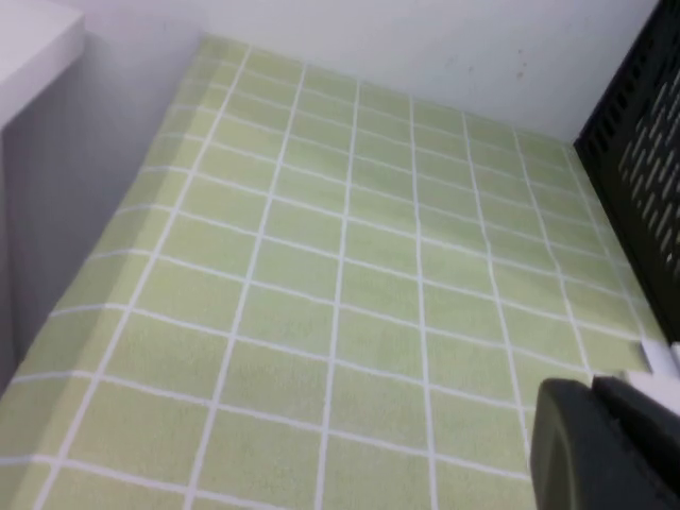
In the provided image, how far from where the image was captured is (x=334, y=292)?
1.152 ft

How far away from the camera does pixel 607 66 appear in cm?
56.8

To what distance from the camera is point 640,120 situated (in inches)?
20.41

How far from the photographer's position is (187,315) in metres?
0.307

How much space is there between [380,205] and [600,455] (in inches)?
13.97

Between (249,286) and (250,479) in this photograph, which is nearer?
(250,479)

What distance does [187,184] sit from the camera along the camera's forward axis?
0.388m

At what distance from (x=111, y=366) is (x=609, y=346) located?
0.917 feet

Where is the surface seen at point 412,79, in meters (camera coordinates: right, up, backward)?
(0.063, 0.163, -0.582)

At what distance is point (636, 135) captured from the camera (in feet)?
1.690

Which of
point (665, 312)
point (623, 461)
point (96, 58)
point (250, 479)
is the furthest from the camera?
point (96, 58)

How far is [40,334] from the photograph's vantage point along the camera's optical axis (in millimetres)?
288

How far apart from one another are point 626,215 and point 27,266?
0.609 metres

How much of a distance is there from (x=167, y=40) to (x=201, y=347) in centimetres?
35.9

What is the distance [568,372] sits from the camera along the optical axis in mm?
358

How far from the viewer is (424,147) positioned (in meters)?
0.522

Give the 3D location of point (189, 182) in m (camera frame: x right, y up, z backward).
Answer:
(-0.092, 0.047, -0.390)

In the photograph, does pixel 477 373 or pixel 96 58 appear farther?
pixel 96 58

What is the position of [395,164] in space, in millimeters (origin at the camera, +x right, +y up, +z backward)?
(40, 73, -486)

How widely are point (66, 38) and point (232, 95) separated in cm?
13.6

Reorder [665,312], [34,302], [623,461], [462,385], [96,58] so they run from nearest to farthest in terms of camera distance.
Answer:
[623,461] < [462,385] < [665,312] < [96,58] < [34,302]

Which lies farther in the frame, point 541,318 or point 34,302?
point 34,302

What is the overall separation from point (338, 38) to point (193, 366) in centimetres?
37.0
